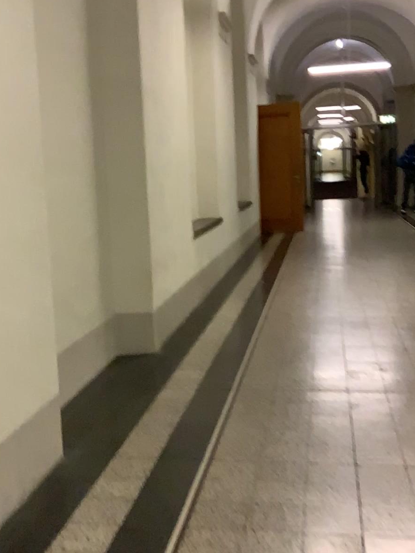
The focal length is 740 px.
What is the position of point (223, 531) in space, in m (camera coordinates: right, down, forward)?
(0.05, 0.88, 2.61)

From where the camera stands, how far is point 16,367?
281 cm

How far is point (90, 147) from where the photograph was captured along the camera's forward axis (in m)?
4.79

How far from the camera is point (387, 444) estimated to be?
3.35 m

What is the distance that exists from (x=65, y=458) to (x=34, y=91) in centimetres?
159

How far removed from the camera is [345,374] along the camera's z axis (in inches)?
172

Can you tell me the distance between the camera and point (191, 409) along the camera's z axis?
3900mm

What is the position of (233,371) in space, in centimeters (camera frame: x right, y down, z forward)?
(16, 57, 455)

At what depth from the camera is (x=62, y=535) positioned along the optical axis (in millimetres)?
2613

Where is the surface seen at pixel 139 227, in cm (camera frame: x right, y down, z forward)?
(-46, -33, 494)

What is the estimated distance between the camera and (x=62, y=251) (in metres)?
3.71

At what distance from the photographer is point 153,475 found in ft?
10.2

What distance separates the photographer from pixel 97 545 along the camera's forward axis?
253cm

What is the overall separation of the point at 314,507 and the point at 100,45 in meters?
3.26
